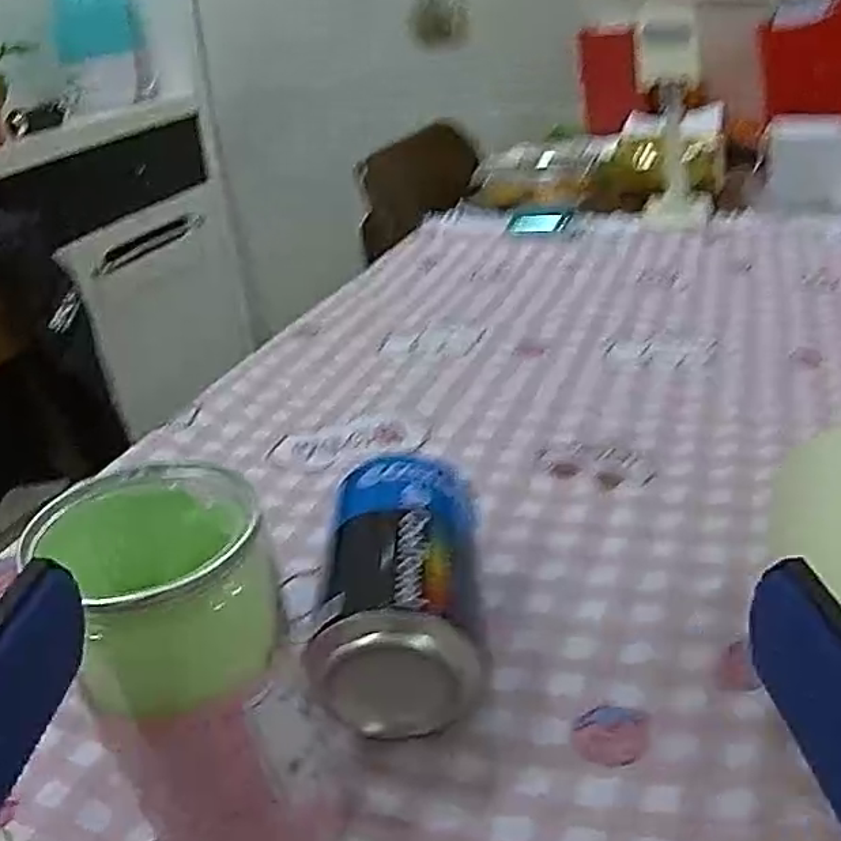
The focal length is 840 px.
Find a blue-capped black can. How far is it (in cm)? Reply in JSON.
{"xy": [398, 652], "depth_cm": 26.7}
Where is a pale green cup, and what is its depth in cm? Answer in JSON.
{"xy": [162, 549], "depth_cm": 22.2}
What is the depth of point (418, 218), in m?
1.06
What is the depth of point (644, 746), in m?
0.27
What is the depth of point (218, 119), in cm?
166.5
